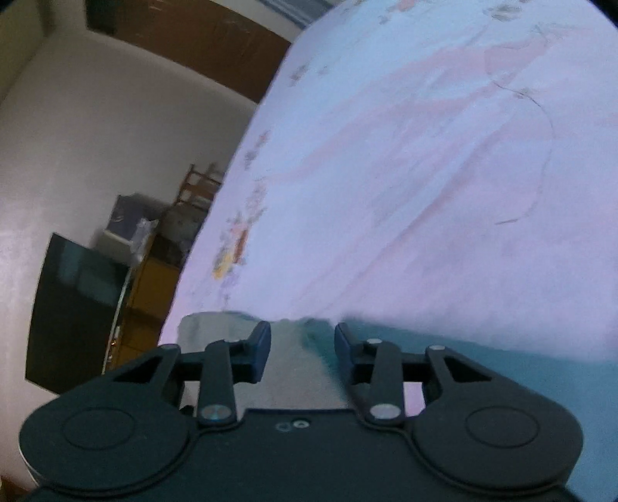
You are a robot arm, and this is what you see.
Prompt: Work out whether point x=289, y=92 or point x=74, y=176 is the more distant one.
Response: Point x=74, y=176.

Prompt: How far away does point x=511, y=155 sit from the point where this was shot?
Response: 5.1 in.

Prompt: Depth to point x=285, y=37, please.
Response: 55.1 in.

Prompt: how far away is point x=244, y=274 from the camera in this shot
Response: 16.6 in.

Prompt: Give me the range from the camera to point x=388, y=46.
Response: 12.1 in.

Prompt: How far from the camera would you say point x=504, y=368 is?
Response: 3.9 in.

